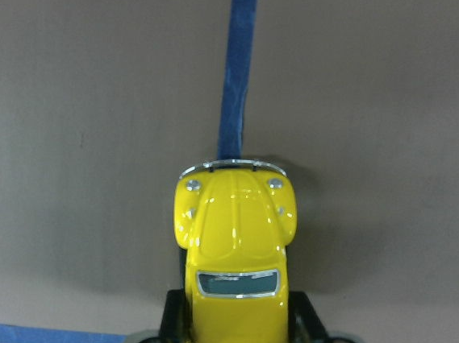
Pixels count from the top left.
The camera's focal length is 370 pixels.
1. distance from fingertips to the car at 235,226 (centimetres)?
4.6 centimetres away.
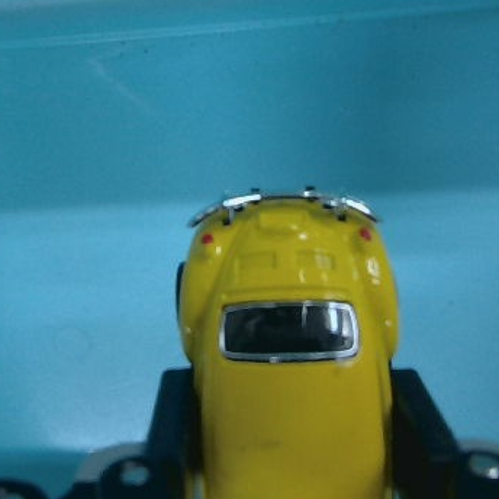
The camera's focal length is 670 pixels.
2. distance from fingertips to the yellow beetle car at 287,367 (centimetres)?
3.6 centimetres away.
